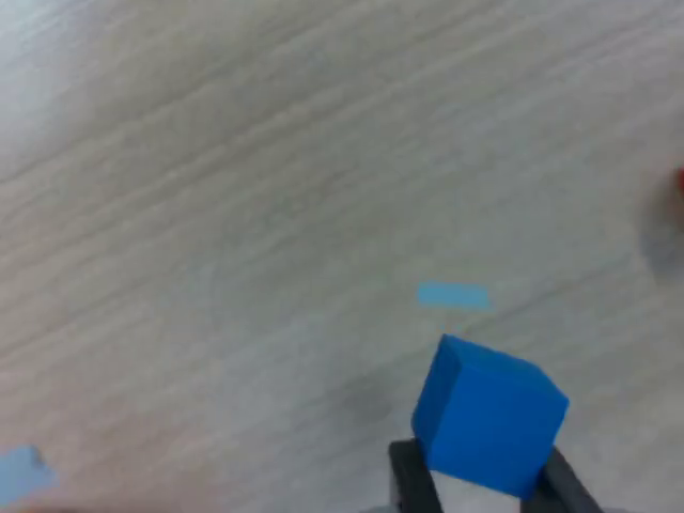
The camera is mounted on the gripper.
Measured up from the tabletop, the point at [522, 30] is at 0.0 centimetres.
